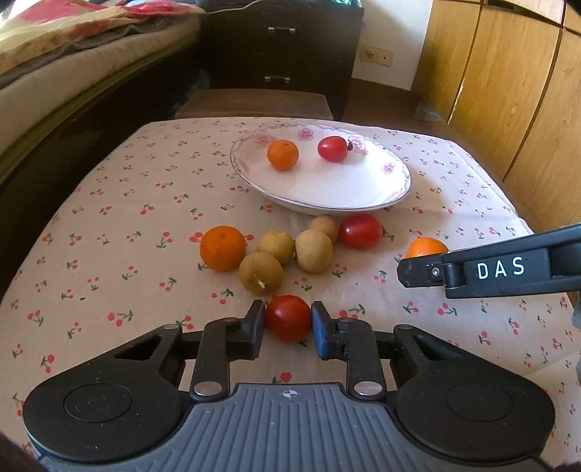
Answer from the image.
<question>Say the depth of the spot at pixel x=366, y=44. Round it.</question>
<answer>I'd say 1.06 m.</answer>
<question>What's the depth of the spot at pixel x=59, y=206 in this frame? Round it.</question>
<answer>Roughly 0.23 m.</answer>
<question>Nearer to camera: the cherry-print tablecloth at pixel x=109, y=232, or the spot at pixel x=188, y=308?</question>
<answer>It's the spot at pixel x=188, y=308.</answer>
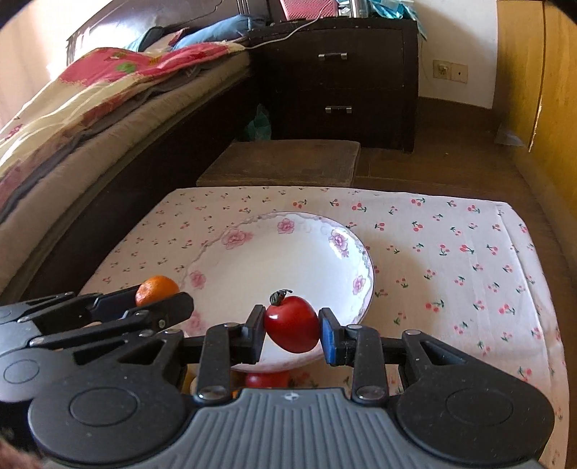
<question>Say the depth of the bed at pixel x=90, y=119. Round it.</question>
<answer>I'd say 0.33 m.</answer>
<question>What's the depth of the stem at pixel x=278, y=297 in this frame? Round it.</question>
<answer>Roughly 0.13 m.</answer>
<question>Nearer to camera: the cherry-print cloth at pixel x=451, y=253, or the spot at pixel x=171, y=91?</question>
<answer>It's the cherry-print cloth at pixel x=451, y=253.</answer>
